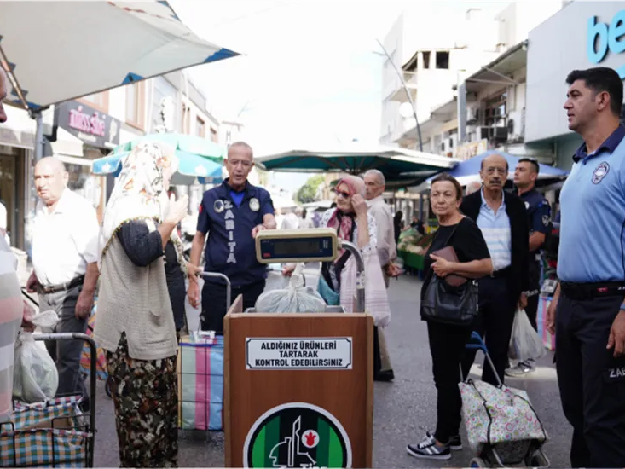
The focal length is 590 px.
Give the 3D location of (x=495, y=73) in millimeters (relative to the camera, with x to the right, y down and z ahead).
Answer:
(6368, -5595, 20780)

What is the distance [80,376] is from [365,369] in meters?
3.02

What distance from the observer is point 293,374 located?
220 centimetres

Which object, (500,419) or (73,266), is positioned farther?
(73,266)

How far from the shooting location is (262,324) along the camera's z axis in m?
2.17

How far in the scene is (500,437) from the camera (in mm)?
3283

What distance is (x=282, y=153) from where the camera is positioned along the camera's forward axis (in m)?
12.3

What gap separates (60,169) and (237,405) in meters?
2.72

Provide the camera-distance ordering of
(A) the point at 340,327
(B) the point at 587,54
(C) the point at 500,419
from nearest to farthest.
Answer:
1. (A) the point at 340,327
2. (C) the point at 500,419
3. (B) the point at 587,54

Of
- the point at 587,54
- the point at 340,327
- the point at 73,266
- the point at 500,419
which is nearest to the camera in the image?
the point at 340,327

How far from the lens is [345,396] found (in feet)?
7.22

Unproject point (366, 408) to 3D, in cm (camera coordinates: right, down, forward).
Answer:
(20, 65, 220)

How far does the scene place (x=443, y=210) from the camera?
3.71 metres

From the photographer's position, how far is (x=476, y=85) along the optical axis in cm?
2446

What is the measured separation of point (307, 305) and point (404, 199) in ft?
131

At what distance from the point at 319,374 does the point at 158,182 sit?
1521 millimetres

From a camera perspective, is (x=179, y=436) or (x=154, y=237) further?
(x=179, y=436)

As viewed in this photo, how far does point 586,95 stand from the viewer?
2782 mm

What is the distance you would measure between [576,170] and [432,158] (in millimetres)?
10619

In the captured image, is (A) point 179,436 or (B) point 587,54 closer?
(A) point 179,436

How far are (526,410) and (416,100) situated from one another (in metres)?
36.8

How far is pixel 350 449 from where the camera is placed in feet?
7.29

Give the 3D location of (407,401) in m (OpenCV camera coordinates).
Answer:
(0.79, 1.40, 4.98)
